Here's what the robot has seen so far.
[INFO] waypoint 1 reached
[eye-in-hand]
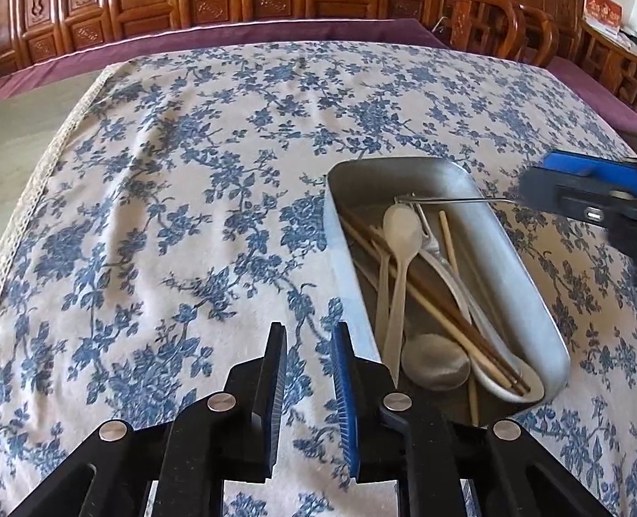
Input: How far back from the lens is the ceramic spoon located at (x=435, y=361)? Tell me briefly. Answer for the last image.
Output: That's 0.214 meters.
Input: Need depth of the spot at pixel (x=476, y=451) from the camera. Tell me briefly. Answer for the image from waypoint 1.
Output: 0.068 meters, roughly.
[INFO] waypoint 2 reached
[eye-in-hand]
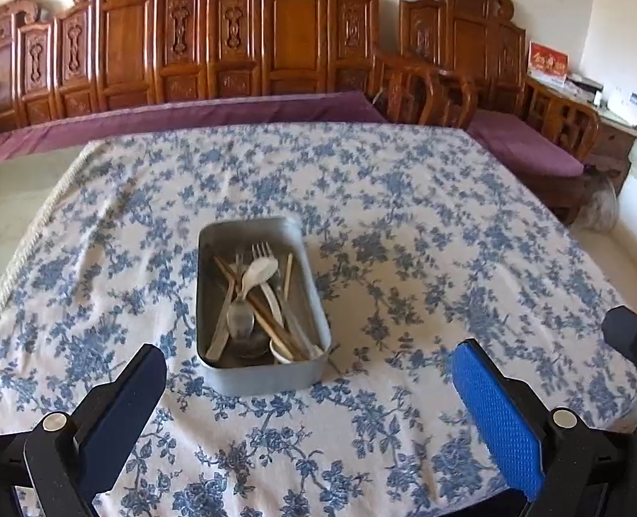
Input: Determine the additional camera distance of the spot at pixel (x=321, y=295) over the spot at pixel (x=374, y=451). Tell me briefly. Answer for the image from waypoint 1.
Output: by 0.190 meters
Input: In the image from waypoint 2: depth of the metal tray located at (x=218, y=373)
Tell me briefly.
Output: I'd say 0.286 meters.
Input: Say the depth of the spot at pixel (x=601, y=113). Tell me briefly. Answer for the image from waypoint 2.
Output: Maybe 1.214 meters.
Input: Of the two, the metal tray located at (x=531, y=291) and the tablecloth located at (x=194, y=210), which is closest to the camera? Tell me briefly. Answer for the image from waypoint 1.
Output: Closer: the metal tray
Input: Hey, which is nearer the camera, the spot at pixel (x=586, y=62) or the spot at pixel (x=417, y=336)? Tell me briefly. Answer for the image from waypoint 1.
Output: The spot at pixel (x=417, y=336) is the nearer one.
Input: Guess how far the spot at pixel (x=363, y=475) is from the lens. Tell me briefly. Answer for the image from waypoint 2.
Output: The camera is 0.272 meters from the spot at pixel (x=363, y=475).
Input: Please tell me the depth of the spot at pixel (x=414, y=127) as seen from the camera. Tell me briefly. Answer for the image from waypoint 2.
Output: 0.872 meters or so.
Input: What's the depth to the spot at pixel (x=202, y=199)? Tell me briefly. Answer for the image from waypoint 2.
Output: It's roughly 0.560 meters from the lens.
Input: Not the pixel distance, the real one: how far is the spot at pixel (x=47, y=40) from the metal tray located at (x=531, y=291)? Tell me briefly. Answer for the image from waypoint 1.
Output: About 1.605 meters.
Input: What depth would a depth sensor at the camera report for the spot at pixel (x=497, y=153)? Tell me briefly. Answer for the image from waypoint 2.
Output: I'd say 1.041 meters.
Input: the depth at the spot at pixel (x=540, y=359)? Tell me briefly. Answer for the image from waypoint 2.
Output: Looks like 0.366 meters.
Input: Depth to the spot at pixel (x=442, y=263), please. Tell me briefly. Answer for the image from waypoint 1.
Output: It's about 0.259 meters away.
